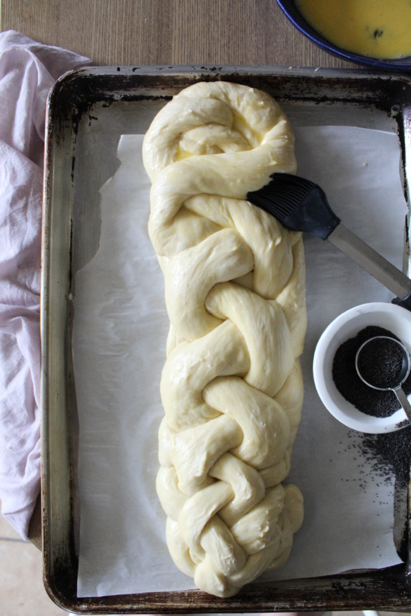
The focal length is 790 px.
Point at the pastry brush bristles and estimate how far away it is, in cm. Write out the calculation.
Pixel: (281, 195)
Edges: (251, 202), (313, 183)
Span in pixels = √((313 - 251)² + (202 - 183)²) = 65 px
Physical span ≈ 5.1 cm
Distance from the camera = focal length · physical span / span in pixels = 790 · 5.1 / 65 = 62.0 cm
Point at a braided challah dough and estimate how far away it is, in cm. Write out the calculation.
Pixel: (228, 332)
Edges: (216, 81), (231, 595)
Span in pixels = √((231 - 216)² + (595 - 81)²) = 514 px
Physical span ≈ 39.6 cm
Distance from the camera = focal length · physical span / span in pixels = 790 · 39.6 / 514 = 60.9 cm
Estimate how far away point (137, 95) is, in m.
0.665
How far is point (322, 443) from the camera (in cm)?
65.6
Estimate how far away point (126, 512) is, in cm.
65.2
